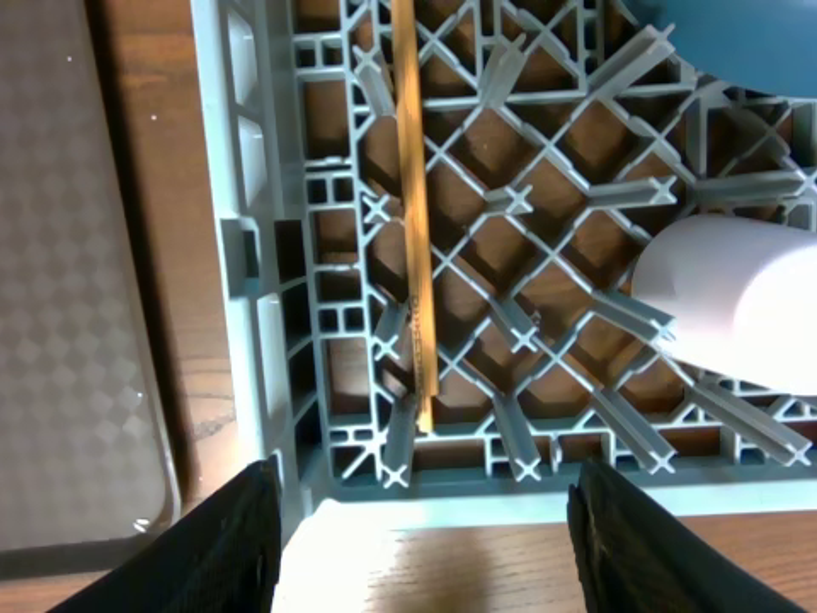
| the pale whitish cup located at x=780, y=297 sideways correction (millimeters; count right as positive) | 126 |
| forward gap from the fingertips along the approach axis to the pale whitish cup located at x=780, y=297 (millimeters) | 104 |
